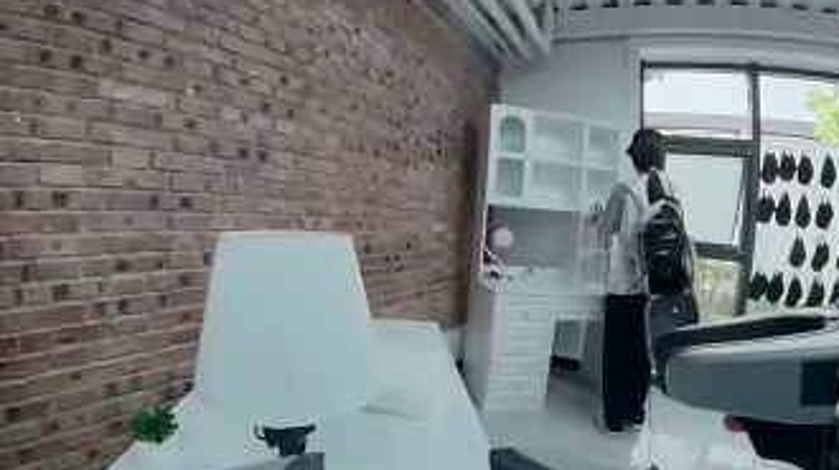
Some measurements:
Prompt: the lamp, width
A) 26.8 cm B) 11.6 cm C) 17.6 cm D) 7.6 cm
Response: C

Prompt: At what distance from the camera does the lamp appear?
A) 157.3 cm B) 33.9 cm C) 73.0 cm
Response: B

